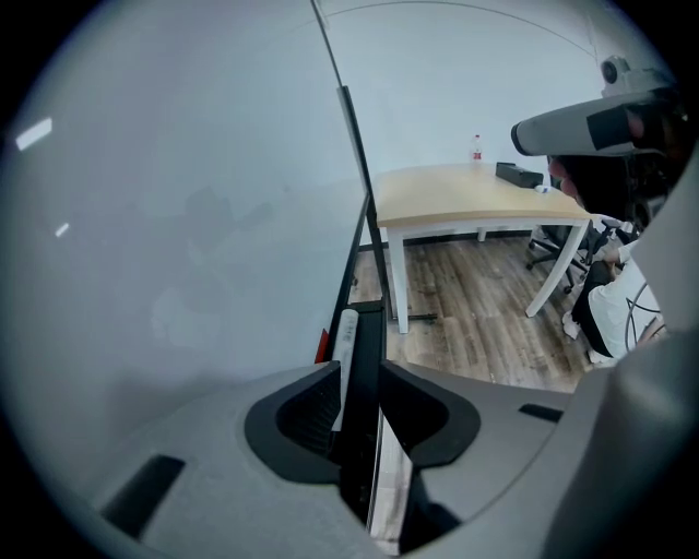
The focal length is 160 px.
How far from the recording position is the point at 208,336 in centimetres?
5.1

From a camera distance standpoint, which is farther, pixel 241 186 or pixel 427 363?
pixel 427 363

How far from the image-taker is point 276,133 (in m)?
0.09

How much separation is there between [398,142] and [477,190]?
0.86 metres

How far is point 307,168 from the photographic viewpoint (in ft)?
0.46

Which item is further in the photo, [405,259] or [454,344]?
[405,259]

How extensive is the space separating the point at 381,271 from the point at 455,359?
0.68 meters

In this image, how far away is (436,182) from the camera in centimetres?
74.0

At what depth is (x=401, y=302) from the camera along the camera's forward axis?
2.660ft

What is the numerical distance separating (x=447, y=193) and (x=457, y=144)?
90.0 centimetres

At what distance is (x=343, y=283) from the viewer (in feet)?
0.68

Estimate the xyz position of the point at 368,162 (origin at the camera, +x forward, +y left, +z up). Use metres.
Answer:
(1.197, -0.112, 0.980)

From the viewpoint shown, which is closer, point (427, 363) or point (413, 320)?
point (427, 363)

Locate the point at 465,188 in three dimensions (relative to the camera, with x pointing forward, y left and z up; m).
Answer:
(0.615, -0.505, 0.420)

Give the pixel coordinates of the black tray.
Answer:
(371,326)

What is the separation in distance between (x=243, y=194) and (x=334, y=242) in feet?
0.42

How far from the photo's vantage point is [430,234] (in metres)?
1.56

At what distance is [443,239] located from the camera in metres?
1.57

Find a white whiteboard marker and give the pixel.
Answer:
(345,341)
